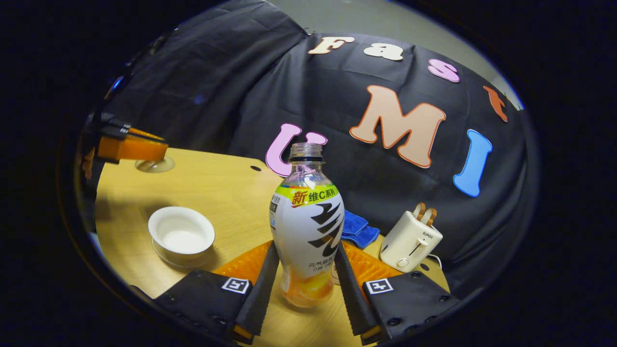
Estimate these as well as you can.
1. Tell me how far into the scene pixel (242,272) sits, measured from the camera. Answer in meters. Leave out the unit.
0.083
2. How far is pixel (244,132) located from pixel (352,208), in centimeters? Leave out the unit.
83.0
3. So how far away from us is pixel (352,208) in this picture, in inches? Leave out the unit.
25.7
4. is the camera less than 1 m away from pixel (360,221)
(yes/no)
Yes.
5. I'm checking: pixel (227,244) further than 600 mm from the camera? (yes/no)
No.
